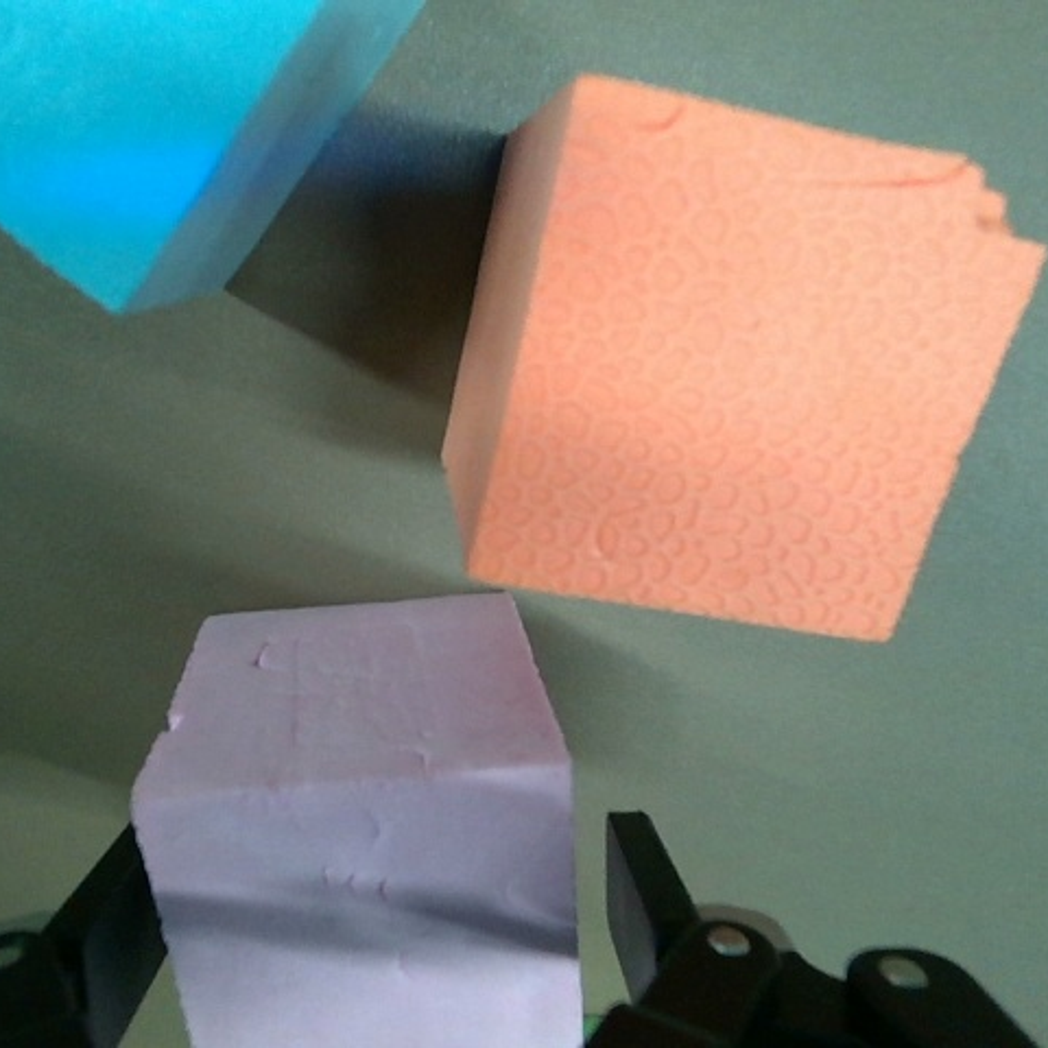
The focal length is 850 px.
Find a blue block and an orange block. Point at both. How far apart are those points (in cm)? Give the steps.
Blue block: pixel (134, 136), depth ≈ 9.1 cm
Orange block: pixel (745, 317), depth ≈ 9.7 cm
Offset in the image plane ≈ 7.1 cm
Depth offset = 9.7 - 9.1 = 0.6 cm
Total distance = √(offset in the image plane² + depth offset²) = √(7.1² + 0.6²) = 7.1 cm
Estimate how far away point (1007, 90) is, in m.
0.143
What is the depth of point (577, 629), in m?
0.175
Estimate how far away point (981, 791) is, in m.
0.193
